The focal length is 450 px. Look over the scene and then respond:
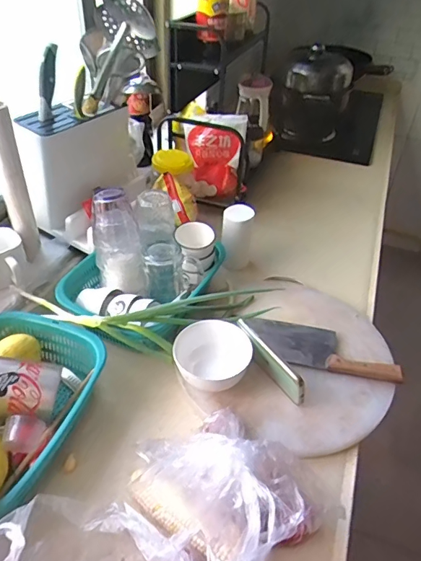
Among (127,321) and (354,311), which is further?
(354,311)

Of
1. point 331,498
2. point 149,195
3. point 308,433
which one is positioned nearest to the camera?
point 331,498

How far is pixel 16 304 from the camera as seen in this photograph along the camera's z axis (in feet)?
2.605

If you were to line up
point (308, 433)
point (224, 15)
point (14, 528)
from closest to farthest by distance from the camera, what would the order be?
point (14, 528) → point (308, 433) → point (224, 15)

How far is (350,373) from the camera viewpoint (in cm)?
73.9

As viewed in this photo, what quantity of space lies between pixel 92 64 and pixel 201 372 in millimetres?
629

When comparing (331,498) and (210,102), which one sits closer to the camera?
(331,498)

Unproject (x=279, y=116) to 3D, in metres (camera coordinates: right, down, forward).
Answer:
(0.253, -0.598, 1.631)

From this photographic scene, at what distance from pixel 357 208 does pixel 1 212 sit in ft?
3.461

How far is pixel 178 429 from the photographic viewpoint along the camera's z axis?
2.270 ft

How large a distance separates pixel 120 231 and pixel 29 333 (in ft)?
0.752

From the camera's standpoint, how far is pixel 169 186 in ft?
3.098

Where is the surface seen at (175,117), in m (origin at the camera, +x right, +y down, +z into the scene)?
(-0.089, -0.411, 1.132)

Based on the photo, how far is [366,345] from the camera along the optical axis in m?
0.802

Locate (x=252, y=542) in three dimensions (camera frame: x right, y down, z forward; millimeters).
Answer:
(38, 240, 410)

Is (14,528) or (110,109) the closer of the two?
(14,528)

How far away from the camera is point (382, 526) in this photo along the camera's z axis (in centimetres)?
135.0

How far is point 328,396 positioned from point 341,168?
950 millimetres

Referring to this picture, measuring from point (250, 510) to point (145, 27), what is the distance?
709mm

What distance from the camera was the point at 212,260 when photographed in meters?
0.918

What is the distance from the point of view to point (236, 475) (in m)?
0.465

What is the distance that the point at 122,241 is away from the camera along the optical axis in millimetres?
800

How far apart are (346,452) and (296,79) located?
126.1cm
